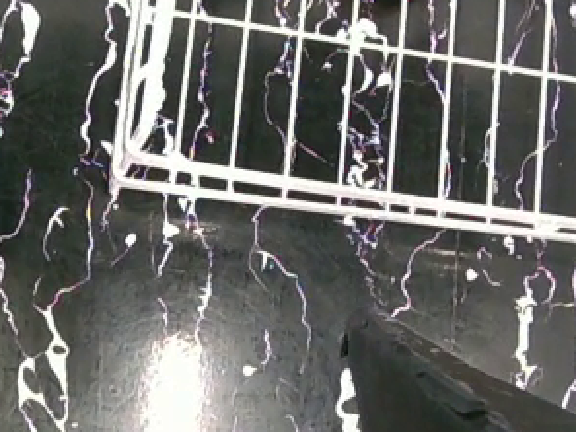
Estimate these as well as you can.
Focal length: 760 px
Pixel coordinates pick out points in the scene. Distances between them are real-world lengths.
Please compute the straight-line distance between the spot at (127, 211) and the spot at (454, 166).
Approx. 18.5 cm.
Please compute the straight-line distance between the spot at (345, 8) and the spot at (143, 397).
Approx. 23.8 cm.
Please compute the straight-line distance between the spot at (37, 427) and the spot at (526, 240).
Approx. 28.5 cm.
